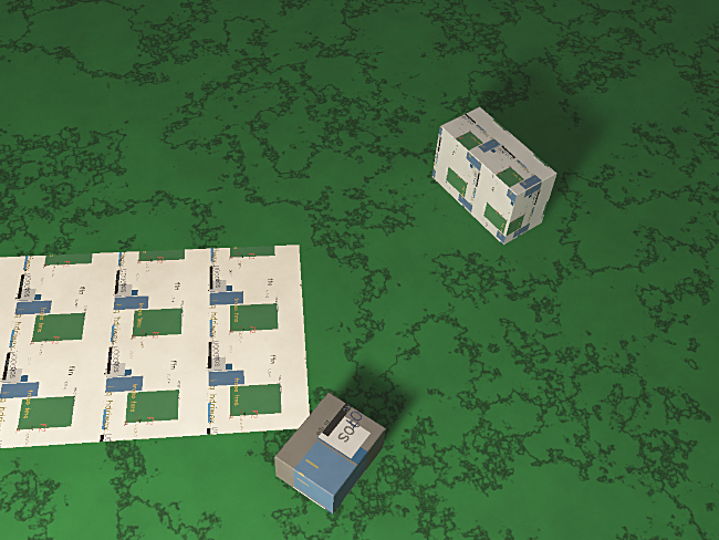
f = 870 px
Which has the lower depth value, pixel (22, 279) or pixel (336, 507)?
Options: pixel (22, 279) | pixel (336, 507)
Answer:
pixel (336, 507)
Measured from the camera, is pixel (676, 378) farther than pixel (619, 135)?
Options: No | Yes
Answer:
No
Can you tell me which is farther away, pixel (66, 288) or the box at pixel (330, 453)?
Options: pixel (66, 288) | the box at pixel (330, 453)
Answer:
pixel (66, 288)
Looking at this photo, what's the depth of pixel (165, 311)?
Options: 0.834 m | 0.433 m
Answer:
0.834 m
